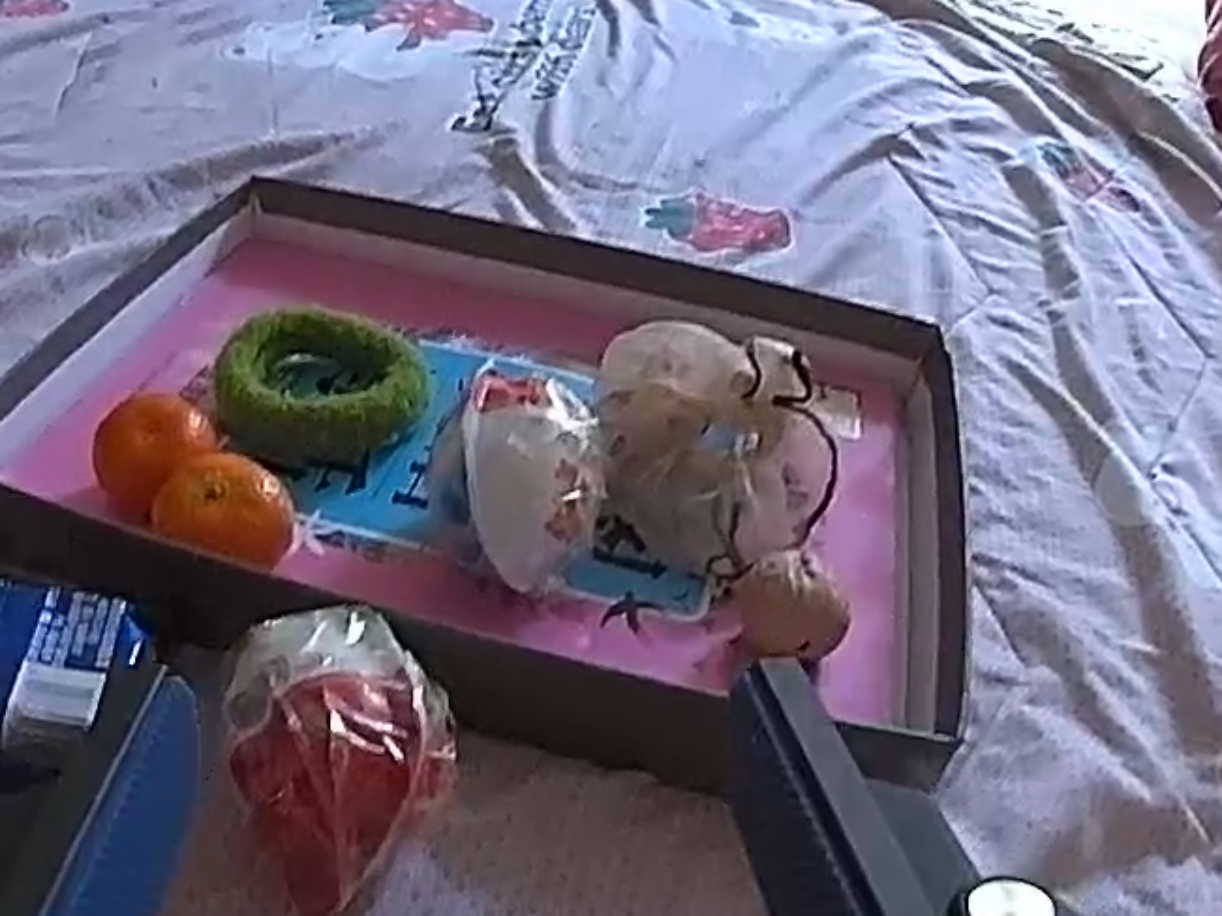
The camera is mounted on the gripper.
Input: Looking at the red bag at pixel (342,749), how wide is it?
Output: 49 mm.
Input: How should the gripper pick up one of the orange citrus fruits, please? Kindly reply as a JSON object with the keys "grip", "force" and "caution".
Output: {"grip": "close the jaws around opposite sides of one fruit", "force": "gentle", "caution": "avoid squashing it or knocking the fruit beside it"}
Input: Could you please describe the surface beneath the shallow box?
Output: It is a rumpled, pale cloth with printed red and green designs.
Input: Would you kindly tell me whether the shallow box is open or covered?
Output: Open, with no cover
